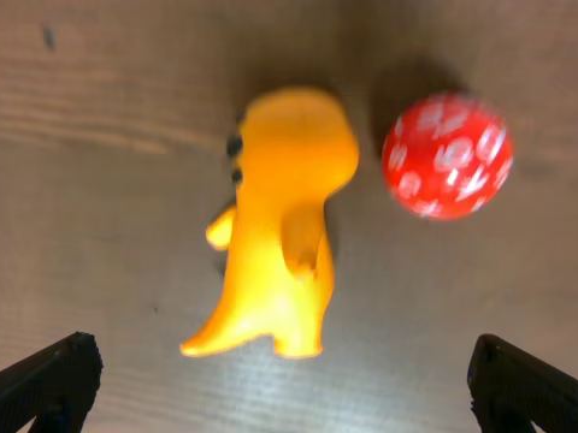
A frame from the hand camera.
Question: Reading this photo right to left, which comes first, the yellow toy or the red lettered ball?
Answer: the red lettered ball

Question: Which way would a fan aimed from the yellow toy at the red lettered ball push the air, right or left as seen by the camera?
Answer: right

